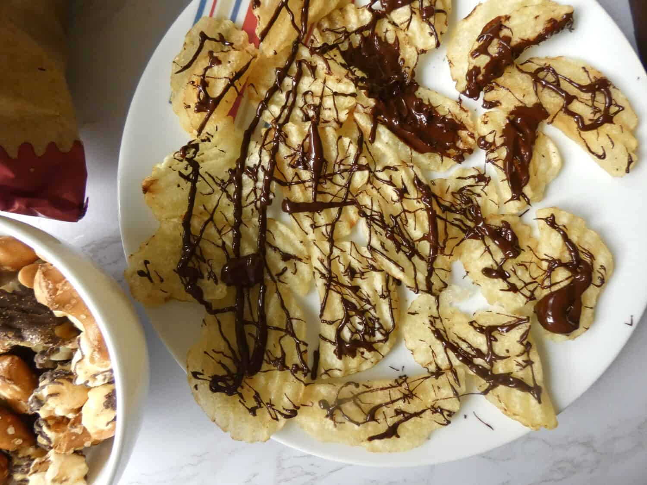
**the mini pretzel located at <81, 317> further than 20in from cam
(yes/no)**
no

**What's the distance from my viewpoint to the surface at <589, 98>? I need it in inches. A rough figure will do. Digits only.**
11

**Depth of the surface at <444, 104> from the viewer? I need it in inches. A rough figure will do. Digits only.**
11

